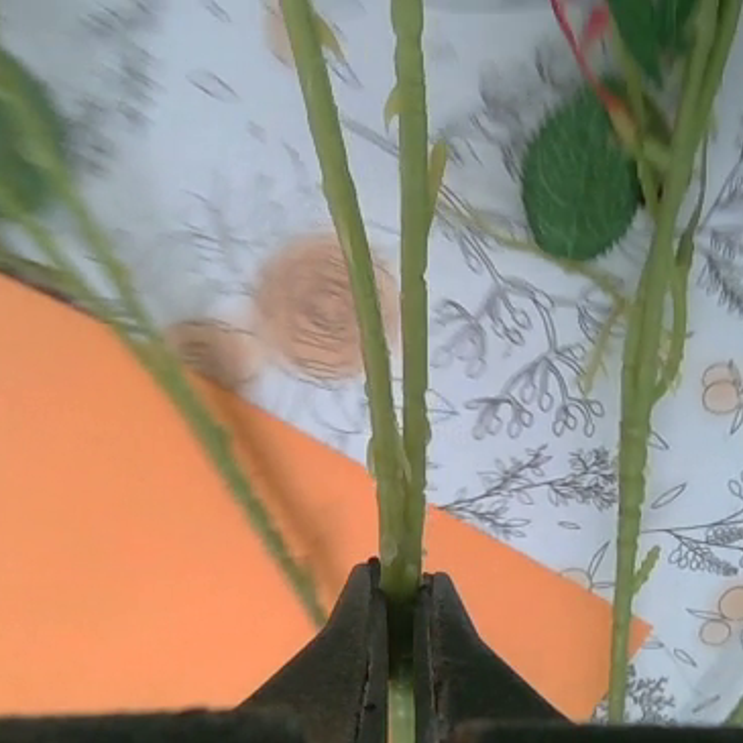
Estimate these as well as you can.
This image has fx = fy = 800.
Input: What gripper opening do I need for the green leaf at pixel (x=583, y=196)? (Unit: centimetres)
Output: About 2.5cm.
